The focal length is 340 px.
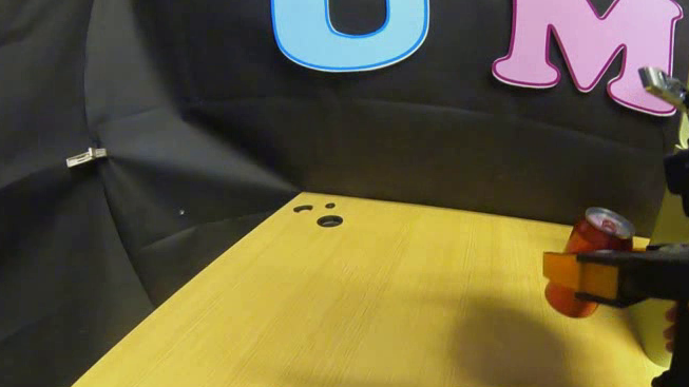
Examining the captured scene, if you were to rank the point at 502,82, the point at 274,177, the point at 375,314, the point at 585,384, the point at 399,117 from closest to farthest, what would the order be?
the point at 585,384
the point at 375,314
the point at 502,82
the point at 399,117
the point at 274,177

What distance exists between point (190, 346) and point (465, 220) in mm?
589

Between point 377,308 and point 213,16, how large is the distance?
731 millimetres

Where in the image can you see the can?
(601, 236)

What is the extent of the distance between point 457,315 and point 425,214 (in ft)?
1.17

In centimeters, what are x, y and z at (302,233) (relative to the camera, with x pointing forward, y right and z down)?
(67.5, -8.5, 8.9)

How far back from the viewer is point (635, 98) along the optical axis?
410 millimetres

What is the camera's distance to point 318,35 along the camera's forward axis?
580 mm

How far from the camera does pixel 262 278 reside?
523 millimetres

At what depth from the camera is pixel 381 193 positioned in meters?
0.77

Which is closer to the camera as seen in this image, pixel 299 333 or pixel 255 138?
pixel 299 333

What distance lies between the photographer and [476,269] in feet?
1.69

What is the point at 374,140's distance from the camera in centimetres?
68.7

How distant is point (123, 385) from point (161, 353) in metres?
0.08

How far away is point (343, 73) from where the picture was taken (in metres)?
0.62

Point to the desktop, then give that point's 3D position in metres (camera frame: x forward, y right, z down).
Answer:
[355, 325], at (0.407, 0.011, 0.190)

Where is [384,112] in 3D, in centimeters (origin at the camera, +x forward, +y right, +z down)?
(64.0, 7.3, -18.0)

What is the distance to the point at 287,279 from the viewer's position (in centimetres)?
51.9

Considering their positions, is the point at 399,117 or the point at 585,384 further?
the point at 399,117
